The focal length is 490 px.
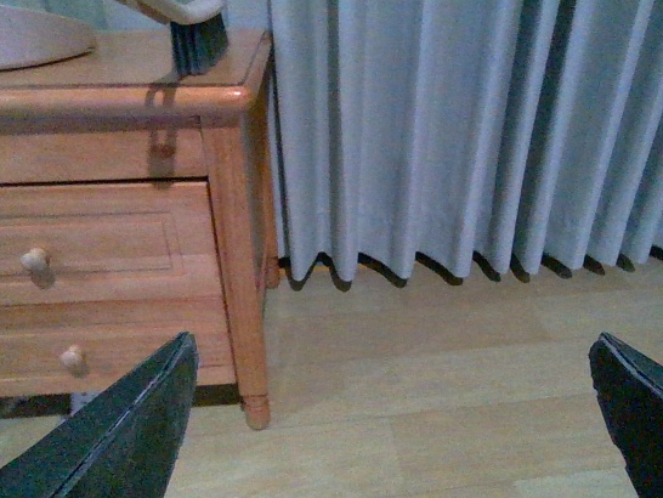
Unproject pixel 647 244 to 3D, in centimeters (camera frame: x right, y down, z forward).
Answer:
(67.4, -0.9, 99.5)

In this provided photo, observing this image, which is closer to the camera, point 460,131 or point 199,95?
point 199,95

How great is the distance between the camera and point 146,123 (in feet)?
1.522

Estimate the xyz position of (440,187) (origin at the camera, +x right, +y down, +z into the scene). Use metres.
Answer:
(0.209, -0.118, 0.921)

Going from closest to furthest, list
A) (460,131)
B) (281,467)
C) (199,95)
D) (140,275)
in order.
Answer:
(199,95) < (140,275) < (281,467) < (460,131)

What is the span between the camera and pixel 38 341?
58.5 centimetres

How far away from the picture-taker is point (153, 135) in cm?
47.3

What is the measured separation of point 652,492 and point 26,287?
60.8 centimetres

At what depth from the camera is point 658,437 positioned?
79mm

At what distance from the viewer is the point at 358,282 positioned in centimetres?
104.9

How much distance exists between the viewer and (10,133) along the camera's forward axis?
1.523ft

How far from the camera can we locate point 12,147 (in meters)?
0.472

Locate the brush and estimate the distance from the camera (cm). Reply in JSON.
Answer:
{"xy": [181, 16], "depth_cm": 45.9}

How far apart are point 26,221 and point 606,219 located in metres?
0.981

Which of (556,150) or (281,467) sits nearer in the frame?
(281,467)

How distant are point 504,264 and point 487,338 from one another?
0.560ft

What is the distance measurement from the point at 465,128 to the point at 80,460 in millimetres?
857

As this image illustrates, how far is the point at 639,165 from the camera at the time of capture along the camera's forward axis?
868 mm
